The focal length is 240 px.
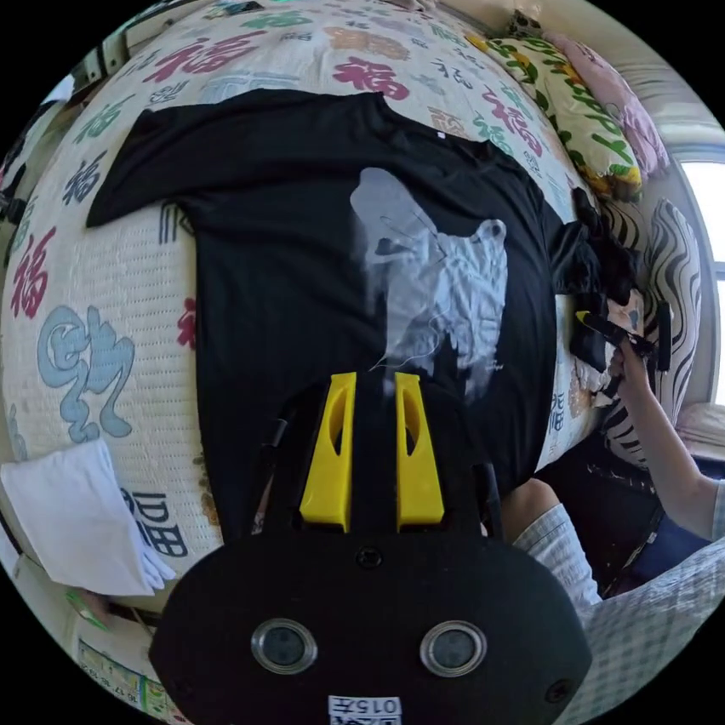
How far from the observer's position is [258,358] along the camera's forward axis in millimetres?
227

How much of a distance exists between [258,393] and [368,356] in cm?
12.2

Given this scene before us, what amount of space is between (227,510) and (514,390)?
1.489 ft

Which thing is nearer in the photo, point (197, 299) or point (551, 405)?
point (197, 299)

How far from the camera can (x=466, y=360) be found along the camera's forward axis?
31.4cm

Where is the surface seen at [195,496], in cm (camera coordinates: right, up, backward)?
(-19.0, -14.7, -20.5)

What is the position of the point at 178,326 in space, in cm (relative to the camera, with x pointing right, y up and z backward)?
(-18.3, 3.7, -19.7)

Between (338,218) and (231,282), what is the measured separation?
132 millimetres

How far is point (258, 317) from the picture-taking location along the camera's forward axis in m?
0.223

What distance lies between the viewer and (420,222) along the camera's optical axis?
27.4 centimetres

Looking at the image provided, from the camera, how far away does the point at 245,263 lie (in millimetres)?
213

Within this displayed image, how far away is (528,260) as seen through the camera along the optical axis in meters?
0.343

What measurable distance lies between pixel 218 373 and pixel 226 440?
70 mm

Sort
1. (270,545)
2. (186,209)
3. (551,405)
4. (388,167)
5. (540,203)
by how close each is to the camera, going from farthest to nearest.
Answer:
(551,405) > (540,203) > (388,167) > (186,209) > (270,545)

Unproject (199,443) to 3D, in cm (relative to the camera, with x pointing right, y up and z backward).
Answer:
(-17.2, -8.3, -21.0)

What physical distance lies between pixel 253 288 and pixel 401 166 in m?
0.244

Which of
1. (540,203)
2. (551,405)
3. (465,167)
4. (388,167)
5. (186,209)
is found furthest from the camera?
(551,405)

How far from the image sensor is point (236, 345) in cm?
21.8

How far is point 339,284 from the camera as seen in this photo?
0.247m

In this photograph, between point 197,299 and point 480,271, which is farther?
point 480,271

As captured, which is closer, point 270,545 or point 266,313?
point 270,545

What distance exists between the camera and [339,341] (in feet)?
0.828

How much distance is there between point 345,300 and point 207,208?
183 mm
